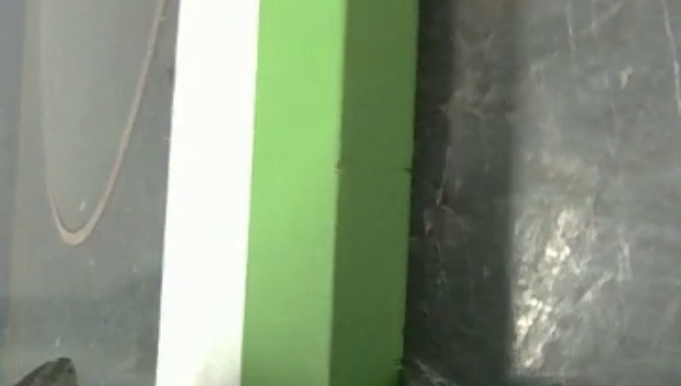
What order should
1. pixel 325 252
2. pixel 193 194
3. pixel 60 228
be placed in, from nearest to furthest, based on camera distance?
pixel 325 252, pixel 193 194, pixel 60 228

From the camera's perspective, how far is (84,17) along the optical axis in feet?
0.698

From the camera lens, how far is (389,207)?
13.7 cm

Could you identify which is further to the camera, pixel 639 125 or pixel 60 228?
pixel 60 228

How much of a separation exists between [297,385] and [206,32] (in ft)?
0.270

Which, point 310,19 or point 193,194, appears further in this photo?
point 193,194

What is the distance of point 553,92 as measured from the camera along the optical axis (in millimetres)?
145

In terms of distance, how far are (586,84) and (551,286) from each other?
0.034 metres

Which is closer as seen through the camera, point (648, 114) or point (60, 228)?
point (648, 114)

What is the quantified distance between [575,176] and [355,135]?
3.7 centimetres

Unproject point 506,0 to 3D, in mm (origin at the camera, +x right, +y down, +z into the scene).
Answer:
(29, -34, 152)

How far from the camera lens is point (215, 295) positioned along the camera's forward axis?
0.525 ft

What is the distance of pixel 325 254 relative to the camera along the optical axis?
0.426 feet

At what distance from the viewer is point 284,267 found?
0.135m

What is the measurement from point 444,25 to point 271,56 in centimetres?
3.6

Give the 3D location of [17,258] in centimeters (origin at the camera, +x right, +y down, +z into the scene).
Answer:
(-9.3, 1.9, 22.3)

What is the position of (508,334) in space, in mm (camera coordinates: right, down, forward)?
(29, 25, 143)

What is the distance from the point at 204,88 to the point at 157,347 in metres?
0.057

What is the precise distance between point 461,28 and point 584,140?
0.033m

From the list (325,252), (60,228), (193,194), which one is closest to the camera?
(325,252)

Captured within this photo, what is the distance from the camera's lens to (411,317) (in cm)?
15.5

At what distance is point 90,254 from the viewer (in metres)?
0.200

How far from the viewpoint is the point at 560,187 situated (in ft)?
0.464
